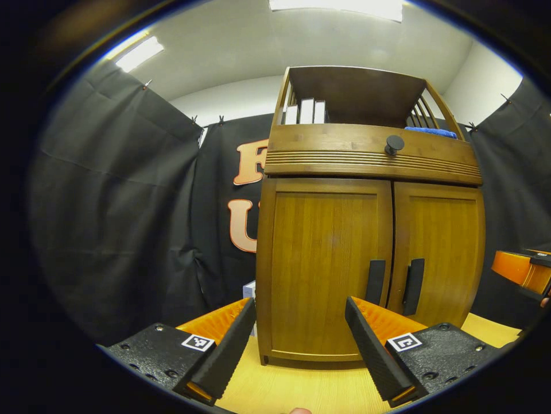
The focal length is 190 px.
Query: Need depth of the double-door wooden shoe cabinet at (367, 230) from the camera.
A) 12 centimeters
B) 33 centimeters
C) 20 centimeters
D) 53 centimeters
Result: B)
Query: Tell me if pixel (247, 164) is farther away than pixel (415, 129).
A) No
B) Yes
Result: B)
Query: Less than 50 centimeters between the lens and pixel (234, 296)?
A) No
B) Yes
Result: A)
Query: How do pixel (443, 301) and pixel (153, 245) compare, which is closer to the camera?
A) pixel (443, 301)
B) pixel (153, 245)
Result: A)
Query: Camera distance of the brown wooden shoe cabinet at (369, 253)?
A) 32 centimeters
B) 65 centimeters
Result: A)
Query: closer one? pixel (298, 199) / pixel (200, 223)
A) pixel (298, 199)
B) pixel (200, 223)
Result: A)
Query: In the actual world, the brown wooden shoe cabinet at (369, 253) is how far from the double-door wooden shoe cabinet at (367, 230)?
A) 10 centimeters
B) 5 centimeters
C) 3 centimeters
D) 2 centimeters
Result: B)
